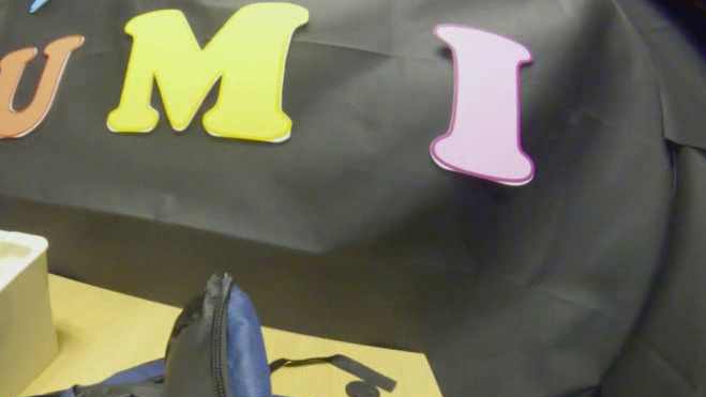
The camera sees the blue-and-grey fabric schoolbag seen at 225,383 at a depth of 11.1 cm.
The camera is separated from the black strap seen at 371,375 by 48.8 cm.
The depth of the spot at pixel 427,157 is 51.2 cm.
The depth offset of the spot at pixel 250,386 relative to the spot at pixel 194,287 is -43.8 cm.
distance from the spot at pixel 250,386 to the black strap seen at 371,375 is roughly 44.4 cm
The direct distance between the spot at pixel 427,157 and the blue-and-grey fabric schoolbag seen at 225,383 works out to 45.7 cm.
